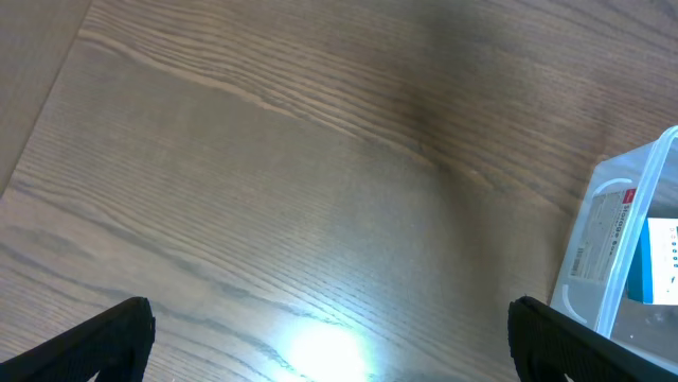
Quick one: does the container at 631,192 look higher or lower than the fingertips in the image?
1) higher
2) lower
1
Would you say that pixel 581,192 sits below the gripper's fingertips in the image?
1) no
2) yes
1
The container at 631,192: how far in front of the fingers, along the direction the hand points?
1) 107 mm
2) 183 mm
2
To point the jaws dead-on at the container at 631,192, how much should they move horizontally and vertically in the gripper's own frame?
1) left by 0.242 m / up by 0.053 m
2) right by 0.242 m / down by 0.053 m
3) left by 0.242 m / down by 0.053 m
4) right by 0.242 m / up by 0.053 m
2
